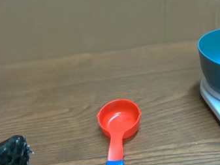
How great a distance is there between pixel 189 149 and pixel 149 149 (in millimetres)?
55

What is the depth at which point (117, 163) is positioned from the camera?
0.885 feet

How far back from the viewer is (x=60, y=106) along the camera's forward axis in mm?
423

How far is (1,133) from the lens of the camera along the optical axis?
0.382 m

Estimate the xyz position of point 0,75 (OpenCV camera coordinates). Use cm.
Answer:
(-27.9, -1.8, 57.4)

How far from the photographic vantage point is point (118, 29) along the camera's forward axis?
0.592 m

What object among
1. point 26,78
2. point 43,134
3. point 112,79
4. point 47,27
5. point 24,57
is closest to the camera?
point 43,134

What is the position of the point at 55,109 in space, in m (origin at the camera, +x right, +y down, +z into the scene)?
(-0.101, 0.051, 0.413)

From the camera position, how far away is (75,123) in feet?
1.223

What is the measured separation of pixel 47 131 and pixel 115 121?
0.116 m

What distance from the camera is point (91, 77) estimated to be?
0.501 meters

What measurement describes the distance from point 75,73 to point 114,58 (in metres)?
0.112

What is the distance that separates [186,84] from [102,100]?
17.2 centimetres

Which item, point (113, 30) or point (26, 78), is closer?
point (26, 78)

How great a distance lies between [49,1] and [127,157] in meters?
0.444

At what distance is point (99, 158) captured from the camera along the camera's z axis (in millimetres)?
302

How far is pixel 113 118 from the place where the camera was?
34.5 centimetres

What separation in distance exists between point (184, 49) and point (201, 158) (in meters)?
0.350

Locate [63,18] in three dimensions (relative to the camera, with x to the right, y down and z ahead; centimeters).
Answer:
(-12.4, -17.3, 57.6)

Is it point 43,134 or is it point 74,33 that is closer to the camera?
point 43,134

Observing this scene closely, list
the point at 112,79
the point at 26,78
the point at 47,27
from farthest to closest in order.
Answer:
the point at 47,27 → the point at 26,78 → the point at 112,79

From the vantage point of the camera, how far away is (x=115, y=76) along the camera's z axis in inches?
19.18

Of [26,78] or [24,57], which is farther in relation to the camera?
[24,57]
